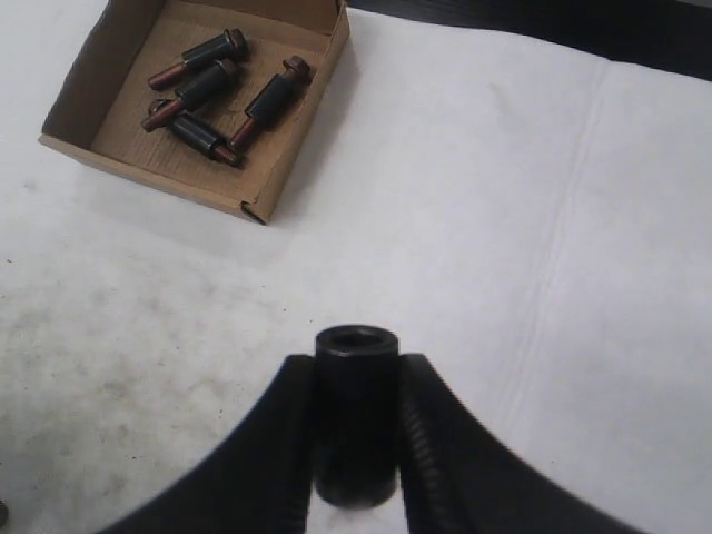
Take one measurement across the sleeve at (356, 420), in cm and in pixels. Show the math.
True size ~ 3.6 cm
Opposite edges: (356, 325), (356, 508)
Size in pixels = 508 - 325 = 183 px
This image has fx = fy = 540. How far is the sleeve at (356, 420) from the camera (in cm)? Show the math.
Distance = focal length * true size / size in pixels = 540 * 3.6 / 183 = 10.6 cm
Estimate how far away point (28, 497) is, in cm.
32.9
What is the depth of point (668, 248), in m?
0.30
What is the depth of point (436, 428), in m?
0.09
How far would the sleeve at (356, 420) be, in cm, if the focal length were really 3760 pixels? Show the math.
Distance = focal length * true size / size in pixels = 3760 * 3.6 / 183 = 74.0 cm
